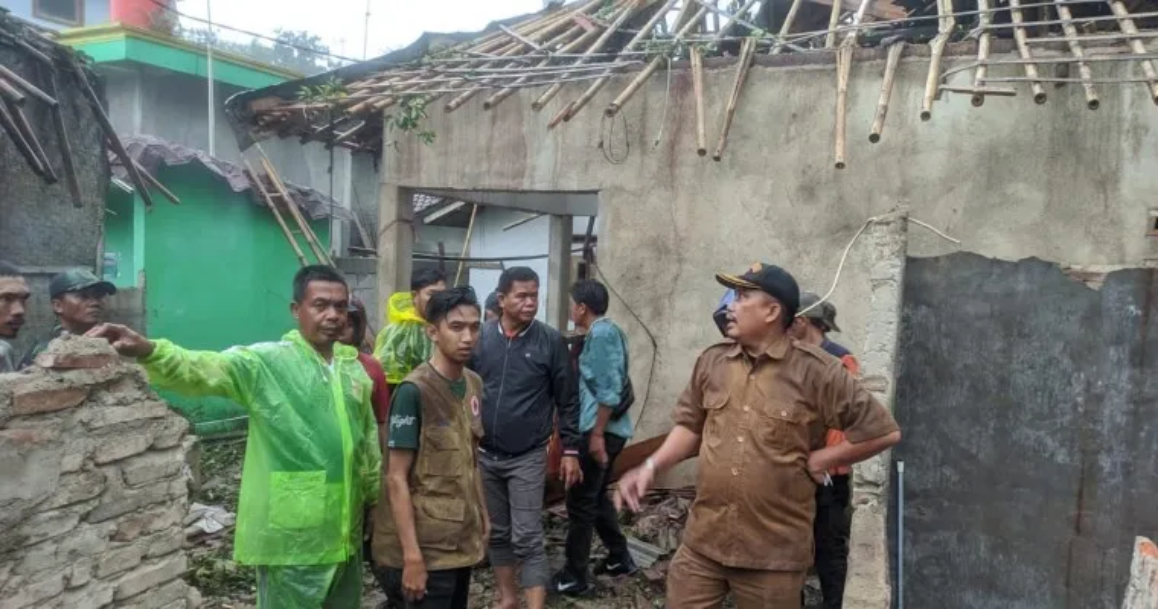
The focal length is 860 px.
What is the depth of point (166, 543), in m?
3.297
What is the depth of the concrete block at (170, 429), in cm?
329.7
